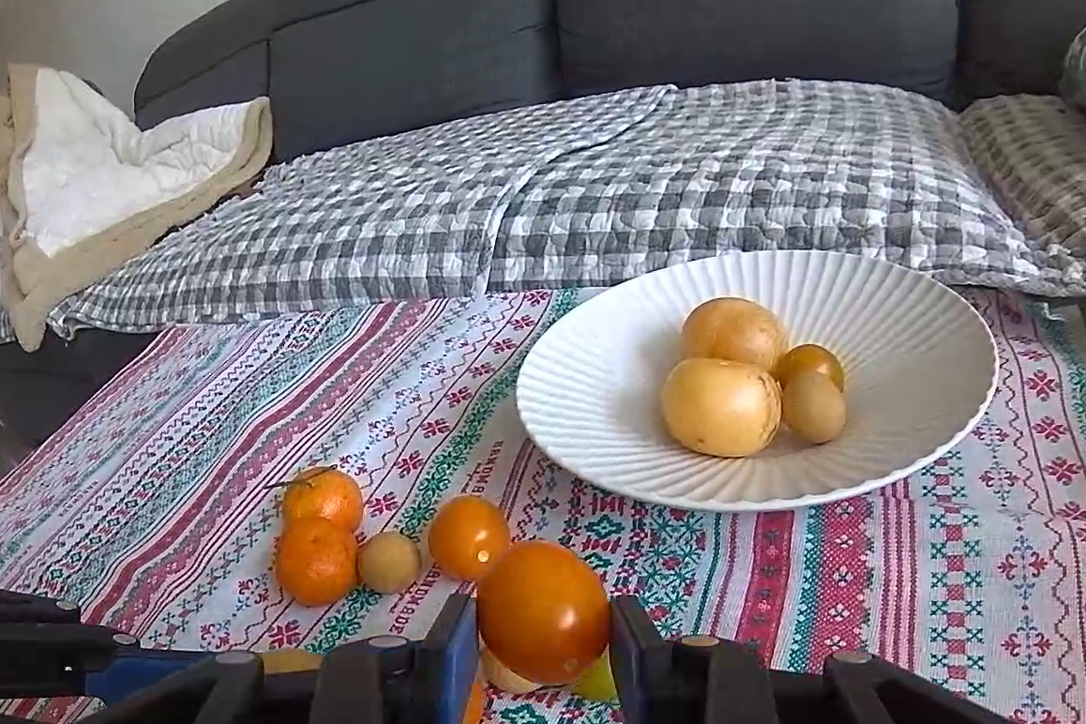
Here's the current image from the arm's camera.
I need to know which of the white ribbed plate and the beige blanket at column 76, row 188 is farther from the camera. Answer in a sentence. The beige blanket is the farther one.
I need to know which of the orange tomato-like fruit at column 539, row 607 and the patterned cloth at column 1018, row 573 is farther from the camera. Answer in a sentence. The patterned cloth is the farther one.
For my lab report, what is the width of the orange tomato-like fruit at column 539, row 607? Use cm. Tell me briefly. The orange tomato-like fruit at column 539, row 607: about 3.0 centimetres.
